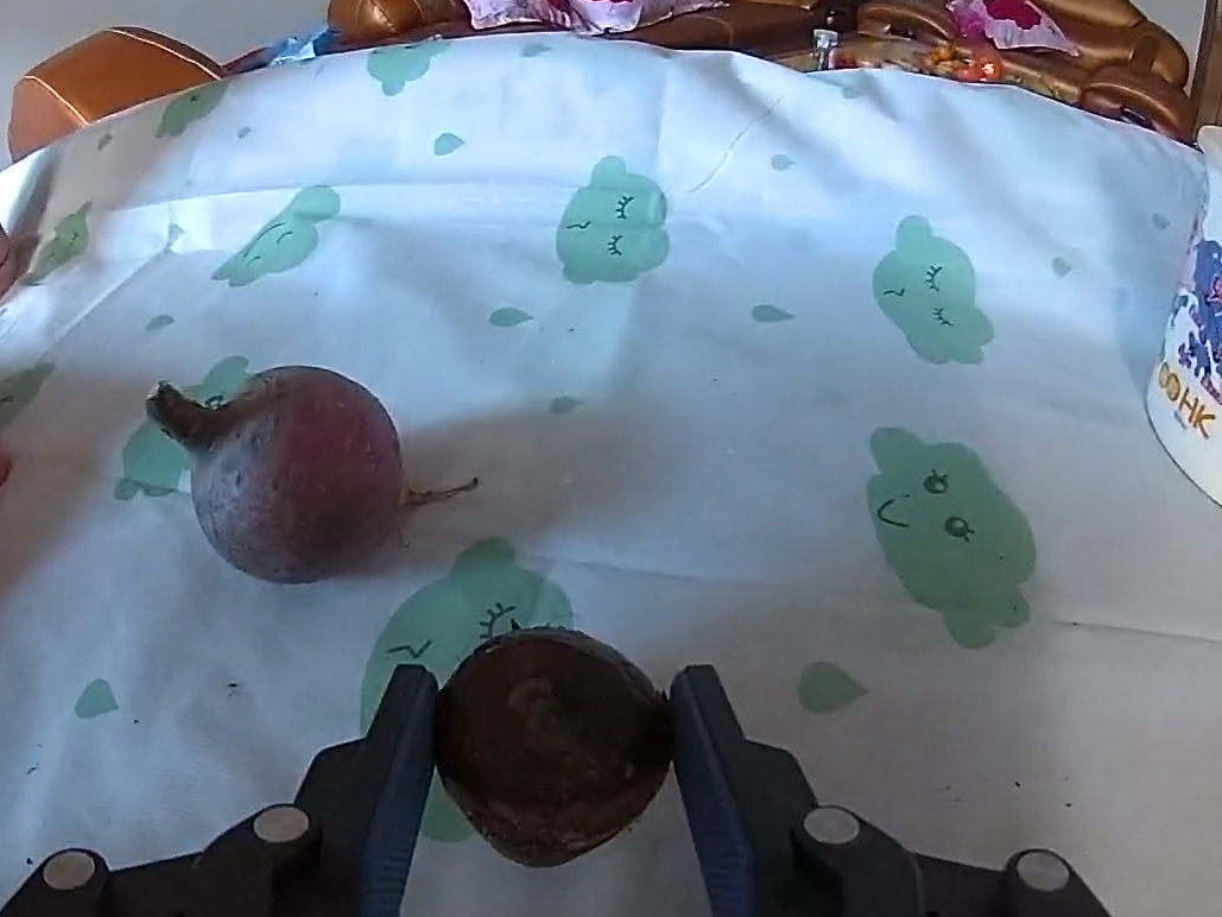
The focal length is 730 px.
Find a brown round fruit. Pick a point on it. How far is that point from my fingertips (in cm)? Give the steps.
Where the fingertips would meet: at (555, 698), depth ≈ 12.9 cm
Brown round fruit: at (553, 767), depth ≈ 10.9 cm
Ahead = object depth − fingertip depth = 10.9 − 12.9 = -2.0 cm
Right of the fingertips ≈ 0.0 cm
Down from the fingertips ≈ 0.6 cm
Total distance = √(ahead² + right² + down²) = √((-2.0)² + 0.0² + 0.6²) = 2.1 cm
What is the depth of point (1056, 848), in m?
0.103
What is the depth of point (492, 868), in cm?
11.9
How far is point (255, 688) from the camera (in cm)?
14.9
